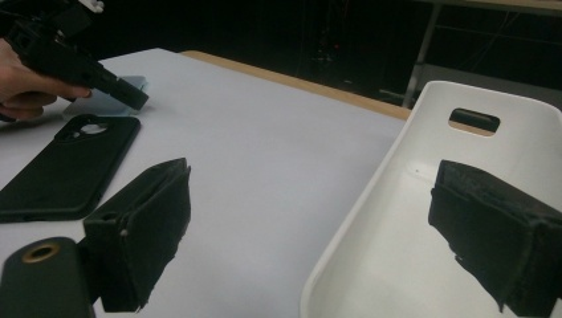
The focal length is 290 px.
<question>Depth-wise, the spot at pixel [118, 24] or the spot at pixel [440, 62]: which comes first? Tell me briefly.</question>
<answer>The spot at pixel [118, 24] is nearer.</answer>
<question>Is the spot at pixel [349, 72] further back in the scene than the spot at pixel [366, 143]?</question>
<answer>yes</answer>
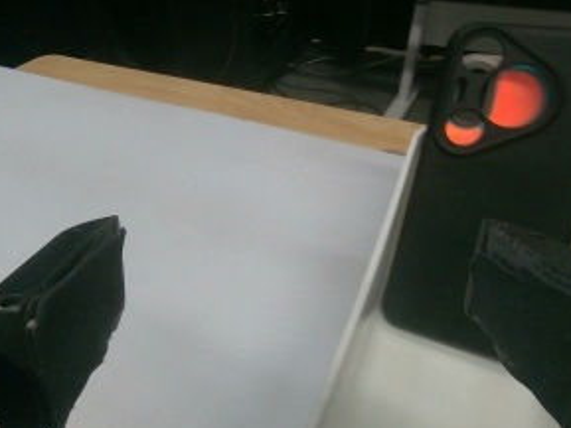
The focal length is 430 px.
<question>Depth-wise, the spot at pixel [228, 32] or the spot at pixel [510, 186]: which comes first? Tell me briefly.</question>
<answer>The spot at pixel [510, 186] is nearer.</answer>
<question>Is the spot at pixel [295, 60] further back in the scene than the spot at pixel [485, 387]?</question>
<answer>yes</answer>
